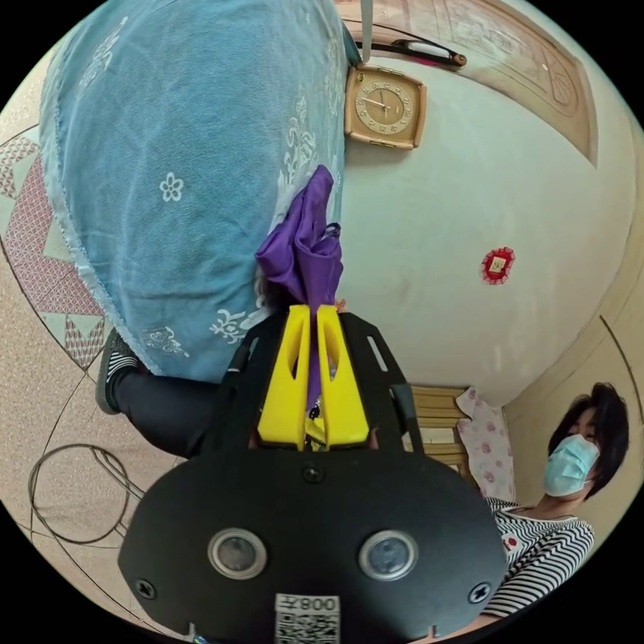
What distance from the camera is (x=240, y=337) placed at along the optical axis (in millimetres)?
244

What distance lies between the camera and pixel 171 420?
267 millimetres

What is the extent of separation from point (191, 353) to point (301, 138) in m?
0.370

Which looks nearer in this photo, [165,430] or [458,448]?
[165,430]

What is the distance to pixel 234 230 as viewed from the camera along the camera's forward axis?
0.158 metres

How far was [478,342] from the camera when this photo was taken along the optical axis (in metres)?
1.576

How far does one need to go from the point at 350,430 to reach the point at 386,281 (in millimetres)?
1380

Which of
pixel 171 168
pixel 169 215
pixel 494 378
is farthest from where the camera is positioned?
pixel 494 378

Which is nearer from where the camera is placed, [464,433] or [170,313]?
[170,313]

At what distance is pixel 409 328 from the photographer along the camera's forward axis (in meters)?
1.596

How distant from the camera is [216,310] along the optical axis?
0.208 metres

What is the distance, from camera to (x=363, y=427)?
0.214 feet

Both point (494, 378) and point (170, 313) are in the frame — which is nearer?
point (170, 313)

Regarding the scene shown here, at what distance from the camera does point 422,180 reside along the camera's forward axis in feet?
2.831

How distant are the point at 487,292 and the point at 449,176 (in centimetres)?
86.6

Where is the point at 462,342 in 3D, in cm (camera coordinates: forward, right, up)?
(160.9, 123.4, -19.2)

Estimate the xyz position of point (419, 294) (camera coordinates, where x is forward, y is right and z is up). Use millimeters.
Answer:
(1367, 683, 184)

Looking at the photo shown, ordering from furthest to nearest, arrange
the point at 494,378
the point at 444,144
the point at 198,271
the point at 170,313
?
the point at 494,378, the point at 444,144, the point at 170,313, the point at 198,271

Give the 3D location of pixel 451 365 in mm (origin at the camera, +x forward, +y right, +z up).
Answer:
(1844, 1284, -444)

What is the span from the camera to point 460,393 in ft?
6.547

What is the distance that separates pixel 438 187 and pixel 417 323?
3.269ft

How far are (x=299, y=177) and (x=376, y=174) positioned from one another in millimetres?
891

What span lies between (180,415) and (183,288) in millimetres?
222
